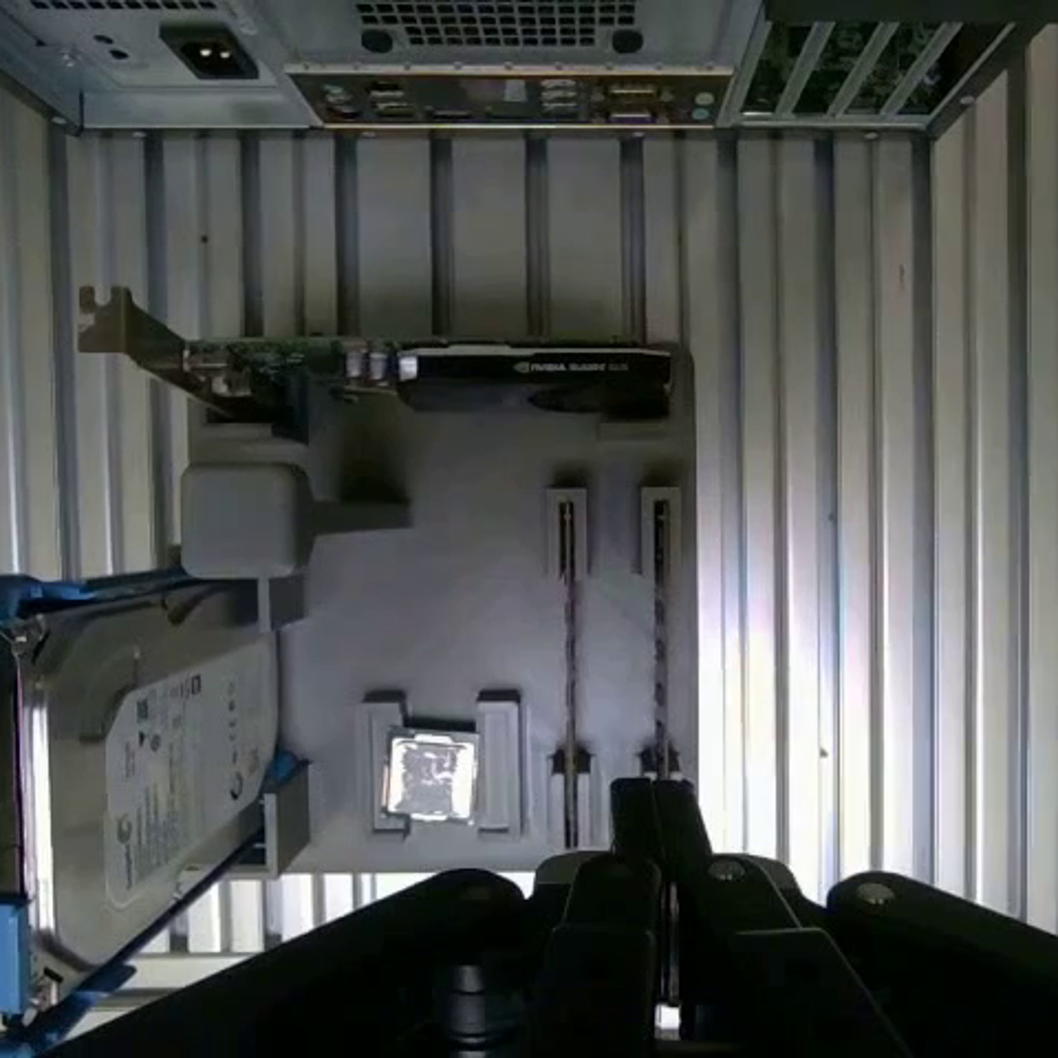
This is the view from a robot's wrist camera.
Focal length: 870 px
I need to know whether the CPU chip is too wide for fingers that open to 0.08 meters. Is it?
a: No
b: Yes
a: No
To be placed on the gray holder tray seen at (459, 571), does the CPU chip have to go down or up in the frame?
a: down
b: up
b: up
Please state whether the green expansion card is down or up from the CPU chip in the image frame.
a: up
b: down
a: up
